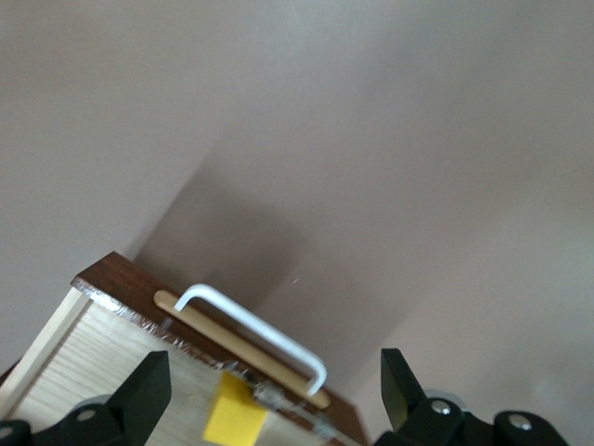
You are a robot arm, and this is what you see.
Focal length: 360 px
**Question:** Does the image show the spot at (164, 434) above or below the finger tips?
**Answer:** below

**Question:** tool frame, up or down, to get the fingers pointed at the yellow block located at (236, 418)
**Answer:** down

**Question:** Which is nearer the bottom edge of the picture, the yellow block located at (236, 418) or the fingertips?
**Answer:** the yellow block located at (236, 418)

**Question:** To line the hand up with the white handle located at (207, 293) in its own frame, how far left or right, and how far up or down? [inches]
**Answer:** left by 2.8 inches / down by 0.9 inches

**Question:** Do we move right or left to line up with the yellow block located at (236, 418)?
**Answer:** left

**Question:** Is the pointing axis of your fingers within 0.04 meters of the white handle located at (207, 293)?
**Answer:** no

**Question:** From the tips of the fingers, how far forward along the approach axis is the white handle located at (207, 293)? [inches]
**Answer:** about 6.5 inches

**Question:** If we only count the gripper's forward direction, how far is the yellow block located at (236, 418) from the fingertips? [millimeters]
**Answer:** about 147 millimeters

